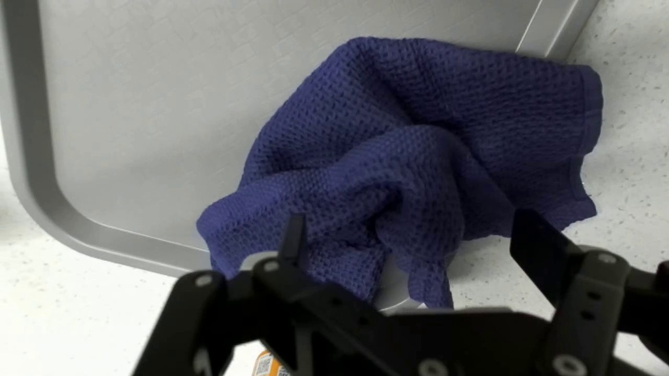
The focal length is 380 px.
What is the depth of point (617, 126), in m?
0.233
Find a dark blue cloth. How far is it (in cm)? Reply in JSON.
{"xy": [377, 157], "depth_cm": 19.8}
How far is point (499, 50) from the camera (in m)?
0.214
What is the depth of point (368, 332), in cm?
8.0
